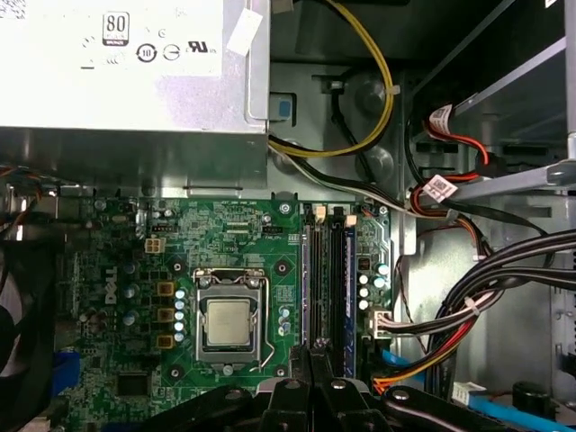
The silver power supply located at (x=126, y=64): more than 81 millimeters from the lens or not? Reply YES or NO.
YES

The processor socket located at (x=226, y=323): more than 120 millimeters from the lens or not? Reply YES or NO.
YES

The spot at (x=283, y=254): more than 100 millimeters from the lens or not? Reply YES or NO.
YES

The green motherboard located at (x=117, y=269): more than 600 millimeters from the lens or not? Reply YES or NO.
NO

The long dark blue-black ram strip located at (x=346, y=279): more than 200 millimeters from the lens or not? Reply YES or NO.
YES

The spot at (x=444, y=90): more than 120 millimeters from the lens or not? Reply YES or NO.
YES

